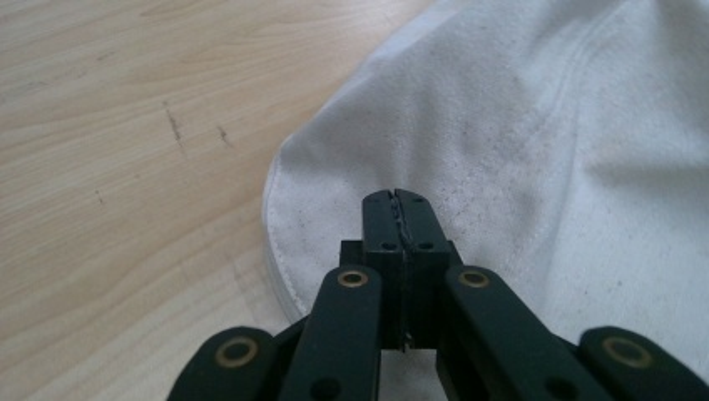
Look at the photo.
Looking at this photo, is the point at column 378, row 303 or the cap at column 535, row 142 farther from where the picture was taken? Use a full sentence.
Seen from the camera, of the point at column 378, row 303 and the cap at column 535, row 142 the further one is the cap at column 535, row 142.
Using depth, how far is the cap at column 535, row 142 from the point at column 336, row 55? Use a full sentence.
The 3D distance between the cap at column 535, row 142 and the point at column 336, row 55 comes to 12 centimetres.
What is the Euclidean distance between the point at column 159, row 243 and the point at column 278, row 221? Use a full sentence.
The point at column 159, row 243 and the point at column 278, row 221 sit about 5 centimetres from each other.
